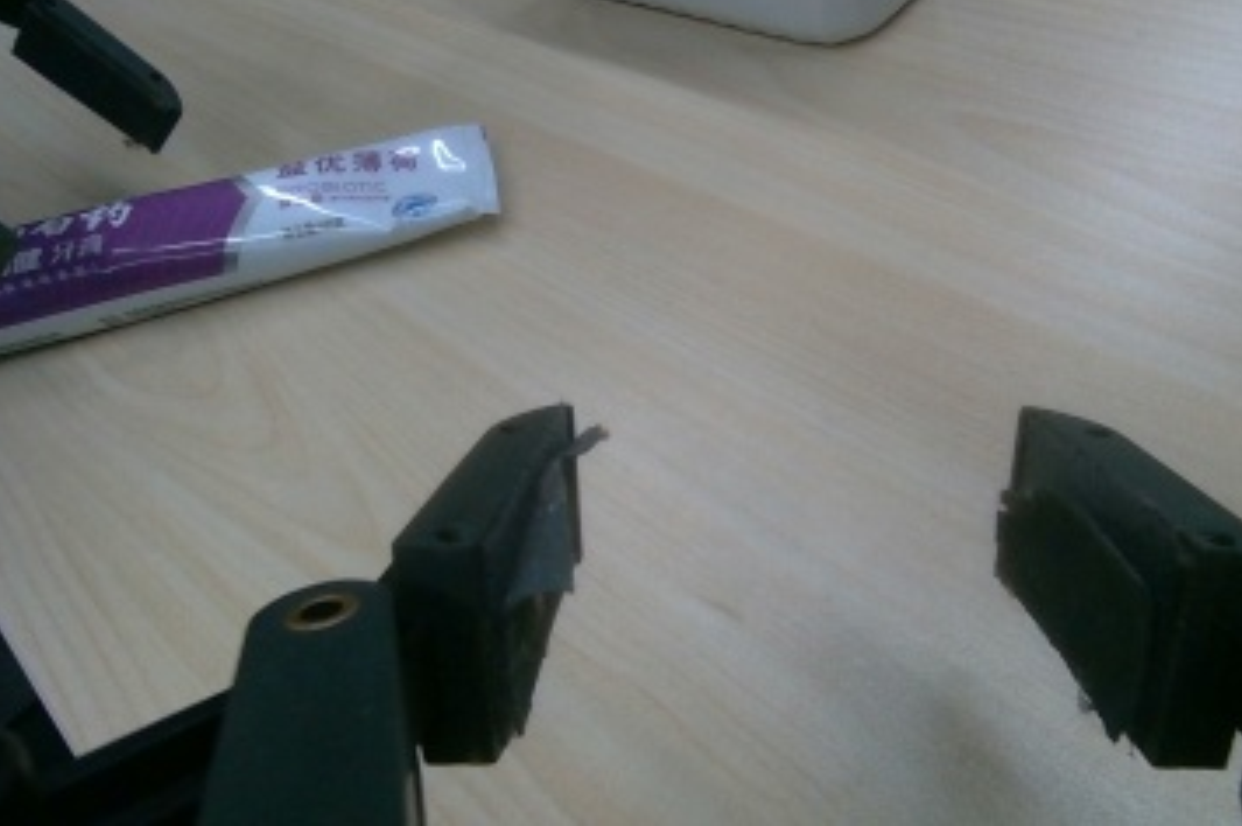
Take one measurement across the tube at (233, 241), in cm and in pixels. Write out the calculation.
True size: about 3.0 cm
Endpoints: (218, 182), (245, 287)
Apparent size = sqrt((245 - 218)^2 + (287 - 182)^2) = 108 px
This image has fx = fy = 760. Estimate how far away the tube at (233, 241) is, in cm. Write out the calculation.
Distance = focal length * true size / apparent size = 760 * 3.0 / 108 = 21.1 cm
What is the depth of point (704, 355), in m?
0.18
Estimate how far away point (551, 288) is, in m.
0.21
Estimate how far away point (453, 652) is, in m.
0.07
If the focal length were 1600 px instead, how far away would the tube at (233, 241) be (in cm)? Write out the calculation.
Distance = focal length * true size / apparent size = 1600 * 3.0 / 108 = 44.4 cm
